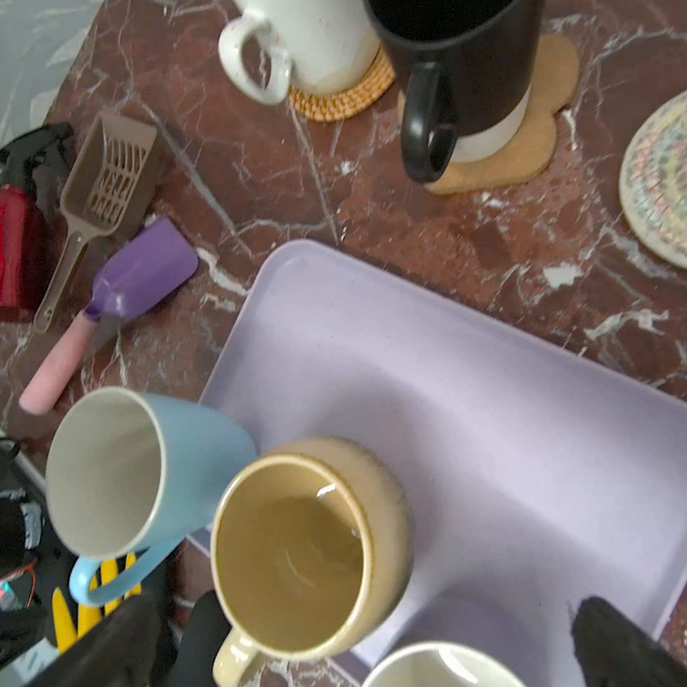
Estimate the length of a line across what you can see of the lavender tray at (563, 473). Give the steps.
True size ≈ 22.1 cm
Edges: (364, 677), (515, 329)
Apparent size = √((515 − 364)² + (677 − 329)²) = 379 px
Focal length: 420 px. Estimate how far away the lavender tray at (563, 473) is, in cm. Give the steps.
Distance from the camera = focal length × true size ÷ apparent size = 420 × 22.1 ÷ 379 = 24.5 cm
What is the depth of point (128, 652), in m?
0.083
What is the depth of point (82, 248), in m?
0.385
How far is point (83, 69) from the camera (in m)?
0.453
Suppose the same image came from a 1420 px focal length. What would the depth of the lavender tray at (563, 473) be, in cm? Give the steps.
Distance from the camera = focal length × true size ÷ apparent size = 1420 × 22.1 ÷ 379 = 82.8 cm
